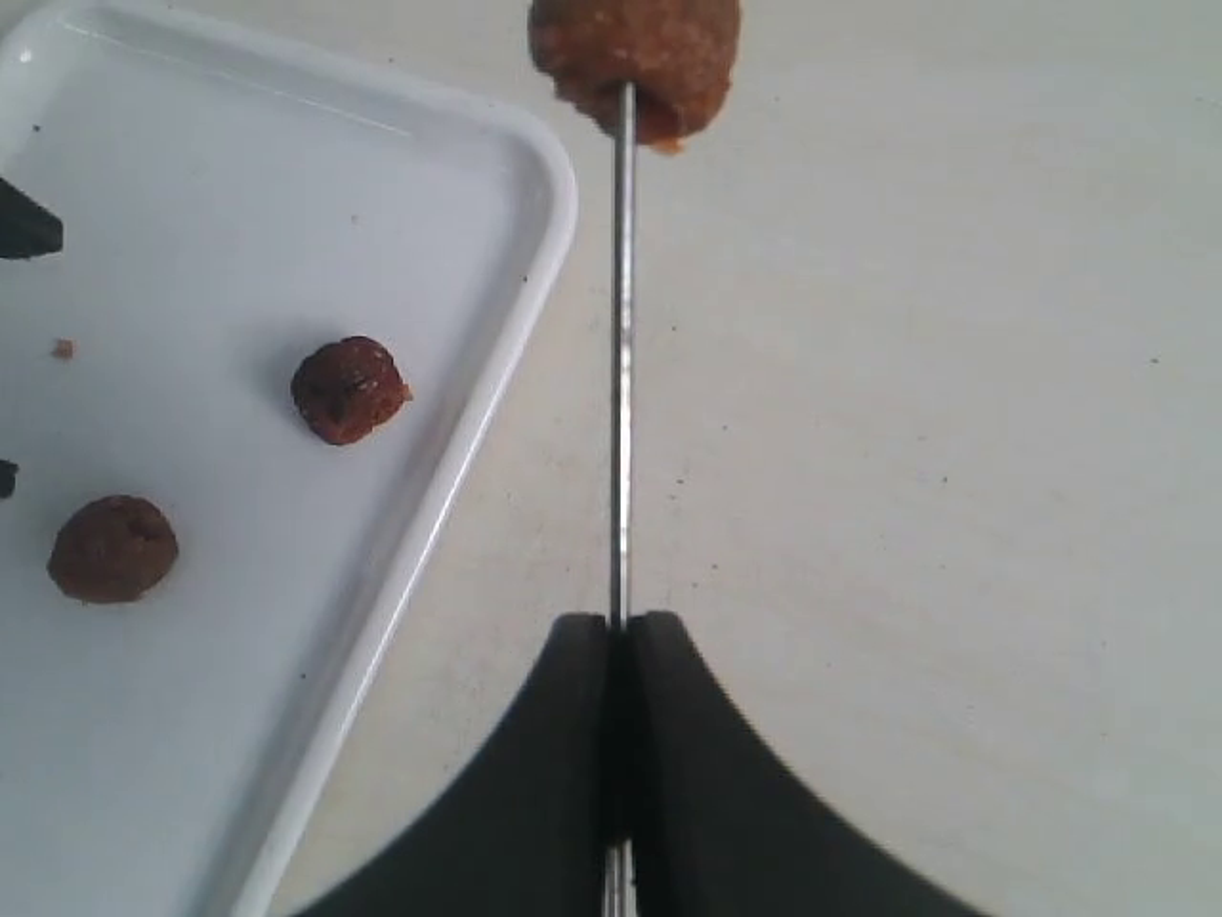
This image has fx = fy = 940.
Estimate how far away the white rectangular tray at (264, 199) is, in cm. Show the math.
Real size ≈ 21.3 cm
Opposite edges: (288, 44), (288, 858)
Apparent size = 858 - 44 = 814 px
Depth = focal length × real size / apparent size = 940 × 21.3 / 814 = 24.6 cm
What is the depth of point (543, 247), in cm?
23.9
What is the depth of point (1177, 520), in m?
0.20
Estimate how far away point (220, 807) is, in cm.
22.2
